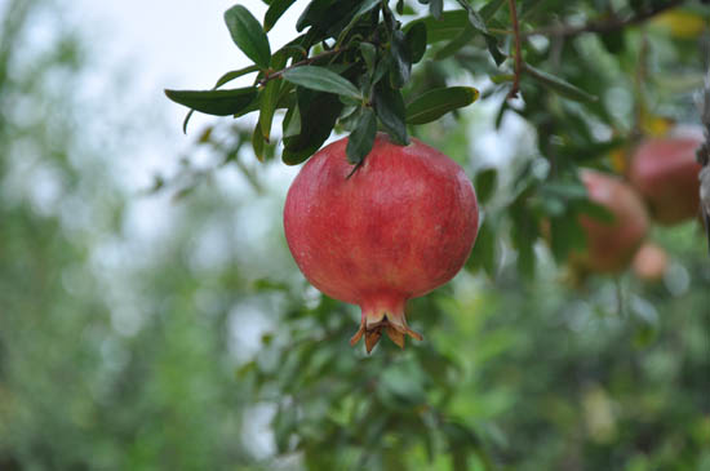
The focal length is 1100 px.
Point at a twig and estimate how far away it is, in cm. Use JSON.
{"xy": [298, 65], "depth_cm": 52.0}
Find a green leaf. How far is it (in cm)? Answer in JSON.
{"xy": [214, 100], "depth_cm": 51.7}
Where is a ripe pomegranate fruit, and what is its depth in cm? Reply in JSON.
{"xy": [380, 229], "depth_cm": 49.6}
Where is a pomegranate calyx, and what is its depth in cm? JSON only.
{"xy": [384, 325], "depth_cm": 52.3}
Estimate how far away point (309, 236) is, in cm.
50.7
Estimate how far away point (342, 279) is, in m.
0.515
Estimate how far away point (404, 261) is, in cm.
50.1
